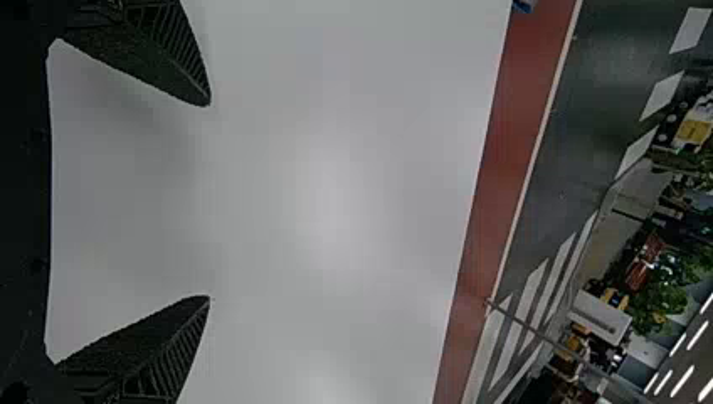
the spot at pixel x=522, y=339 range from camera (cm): 527.3
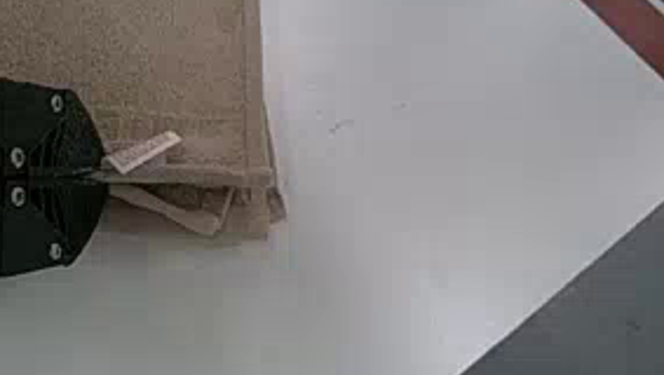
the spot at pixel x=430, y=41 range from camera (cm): 36.4
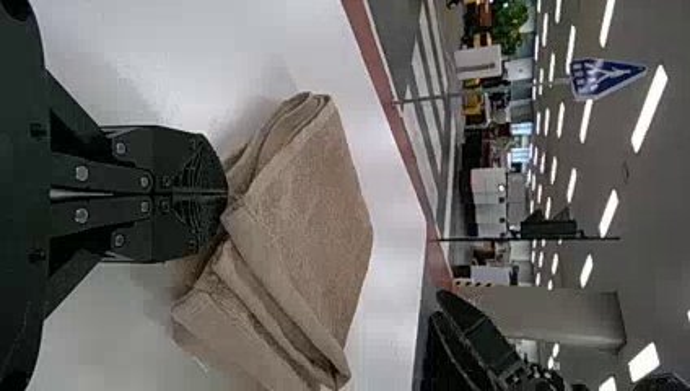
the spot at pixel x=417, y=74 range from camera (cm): 459.1
